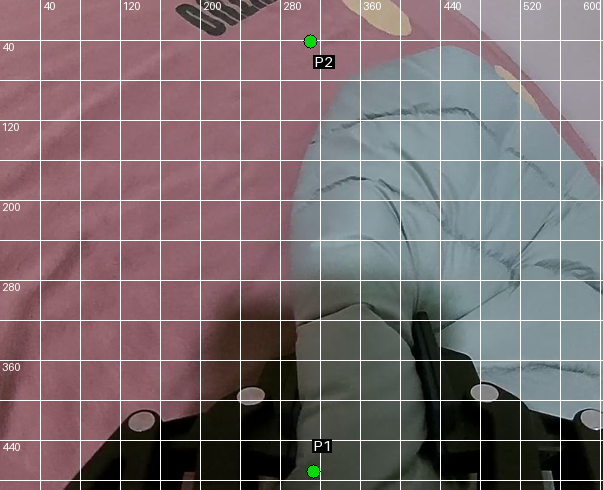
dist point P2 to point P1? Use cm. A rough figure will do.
25 centimeters
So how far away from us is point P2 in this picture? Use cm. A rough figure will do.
23 centimeters
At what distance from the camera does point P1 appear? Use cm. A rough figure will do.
7 centimeters
